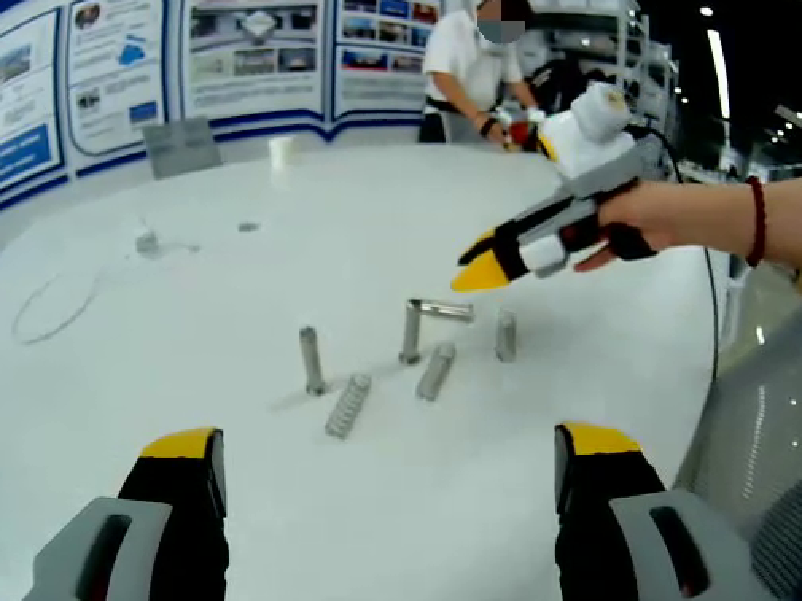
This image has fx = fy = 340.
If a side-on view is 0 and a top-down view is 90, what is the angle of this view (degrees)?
35
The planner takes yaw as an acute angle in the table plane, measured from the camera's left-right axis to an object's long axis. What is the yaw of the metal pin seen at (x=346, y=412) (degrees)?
74
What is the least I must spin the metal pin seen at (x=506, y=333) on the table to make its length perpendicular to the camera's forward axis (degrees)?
78
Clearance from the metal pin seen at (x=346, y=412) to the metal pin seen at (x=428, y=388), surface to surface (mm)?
36
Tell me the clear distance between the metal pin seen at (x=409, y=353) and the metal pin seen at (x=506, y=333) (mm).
25
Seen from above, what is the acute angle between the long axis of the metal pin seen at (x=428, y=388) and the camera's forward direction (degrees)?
21
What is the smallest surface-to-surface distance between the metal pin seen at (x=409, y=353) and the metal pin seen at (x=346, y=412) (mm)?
32
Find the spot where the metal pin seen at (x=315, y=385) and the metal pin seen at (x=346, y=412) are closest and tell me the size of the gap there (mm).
13
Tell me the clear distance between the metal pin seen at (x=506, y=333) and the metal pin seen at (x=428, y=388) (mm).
40
